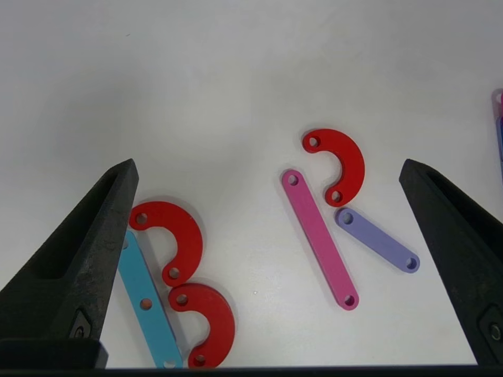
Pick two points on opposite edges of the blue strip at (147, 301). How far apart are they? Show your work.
Physical size ≈ 2.1 cm
Edges: (133, 307), (158, 297)
Apparent size = √((158 − 133)² + (307 − 297)²) = 27 px
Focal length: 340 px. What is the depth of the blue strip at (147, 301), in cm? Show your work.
Distance = focal length × physical size ÷ apparent size = 340 × 2.1 ÷ 27 = 26.4 cm
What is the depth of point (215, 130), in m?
0.285
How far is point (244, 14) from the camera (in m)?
0.293
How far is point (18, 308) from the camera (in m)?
0.067
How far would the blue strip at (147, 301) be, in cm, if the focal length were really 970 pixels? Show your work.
Distance = focal length × physical size ÷ apparent size = 970 × 2.1 ÷ 27 = 75.4 cm
